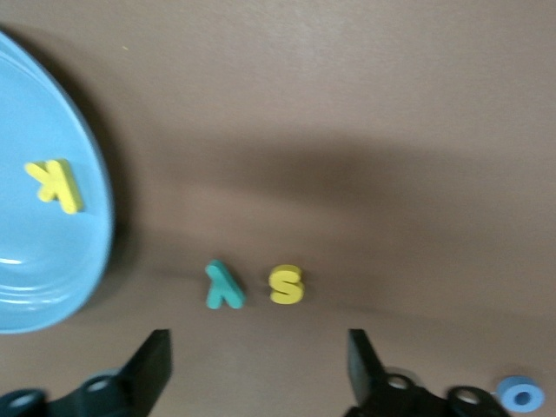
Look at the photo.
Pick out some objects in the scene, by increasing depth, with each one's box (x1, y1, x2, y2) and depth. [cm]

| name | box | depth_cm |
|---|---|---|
| yellow letter K | [24, 159, 83, 215] | 19.7 |
| blue plate | [0, 33, 114, 334] | 22.1 |
| blue ring | [497, 376, 545, 413] | 22.1 |

